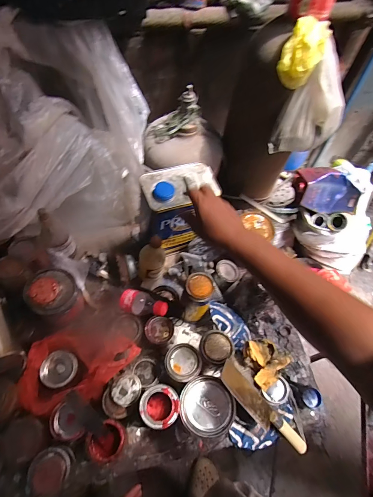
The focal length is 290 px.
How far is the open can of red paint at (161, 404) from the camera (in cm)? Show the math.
Edges: (159, 384), (159, 430)
Physical size ≈ 9.5 cm
Apparent size = 430 − 384 = 46 px
Distance = focal length × physical size / apparent size = 290 × 9.5 / 46 = 59.9 cm
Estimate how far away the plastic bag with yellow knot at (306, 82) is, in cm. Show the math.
Edges: (312, 16), (298, 152)
Physical size ≈ 32.5 cm
Apparent size = √((312 − 298)² + (152 − 16)²) = 137 px
Distance = focal length × physical size / apparent size = 290 × 32.5 / 137 = 68.8 cm
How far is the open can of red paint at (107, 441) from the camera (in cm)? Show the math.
Edges: (106, 419), (106, 463)
Physical size ≈ 8.8 cm
Apparent size = 463 − 419 = 44 px
Distance = focal length × physical size / apparent size = 290 × 8.8 / 44 = 58.0 cm
